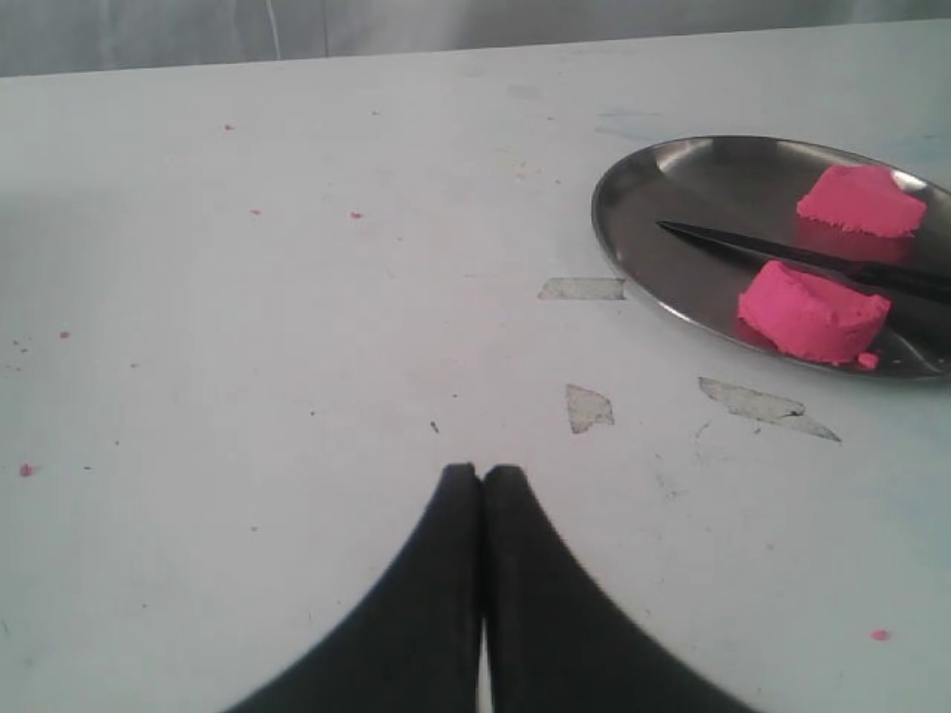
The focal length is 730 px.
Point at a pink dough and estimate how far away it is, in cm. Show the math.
Pixel: (818, 320)
Opposite edges: (796, 355), (822, 279)
Apparent size = √((822 - 796)² + (355 - 279)²) = 80 px
Physical size ≈ 4.4 cm
Depth = focal length · physical size / apparent size = 730 · 4.4 / 80 = 40.2 cm
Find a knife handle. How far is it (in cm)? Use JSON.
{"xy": [907, 281], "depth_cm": 40.5}
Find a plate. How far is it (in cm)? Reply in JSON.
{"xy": [740, 184], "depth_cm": 51.2}
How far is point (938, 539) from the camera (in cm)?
29.8
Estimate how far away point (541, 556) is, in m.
0.087
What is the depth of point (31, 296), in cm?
39.0
